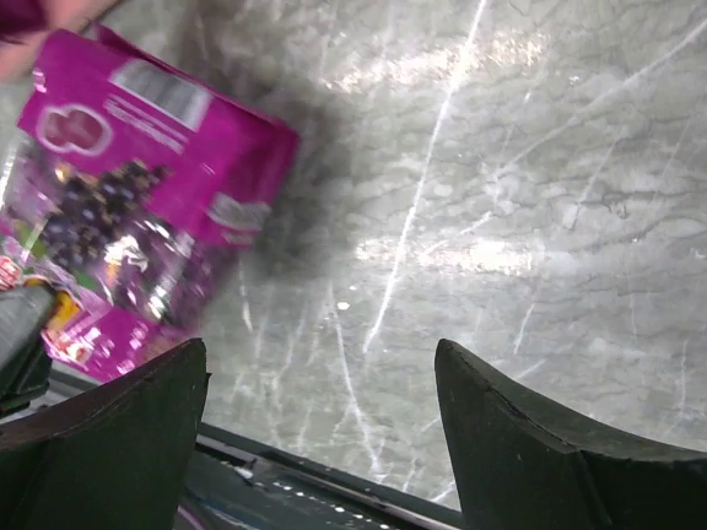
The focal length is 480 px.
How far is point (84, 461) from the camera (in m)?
0.078
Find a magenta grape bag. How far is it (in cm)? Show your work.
Position in the image: (140, 178)
Edge pixels: (44, 339), (185, 75)
Apparent size = √((185 − 44)² + (339 − 75)²) = 299 px
True size ≈ 15.5 cm
Distance from the camera = focal length × true size ÷ apparent size = 480 × 15.5 ÷ 299 = 24.9 cm
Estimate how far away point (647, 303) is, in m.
0.212
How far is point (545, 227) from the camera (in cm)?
22.5
